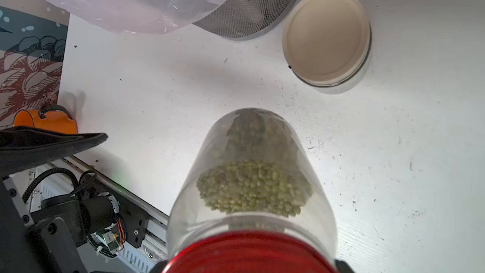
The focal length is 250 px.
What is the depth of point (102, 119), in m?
0.539
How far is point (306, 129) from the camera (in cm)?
35.9
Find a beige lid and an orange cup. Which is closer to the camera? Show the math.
Beige lid: pixel (325, 38), depth ~ 23.4 cm
Orange cup: pixel (53, 118), depth ~ 52.3 cm
Depths: 23.4 < 52.3
Closer: beige lid
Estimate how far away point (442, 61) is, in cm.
29.1
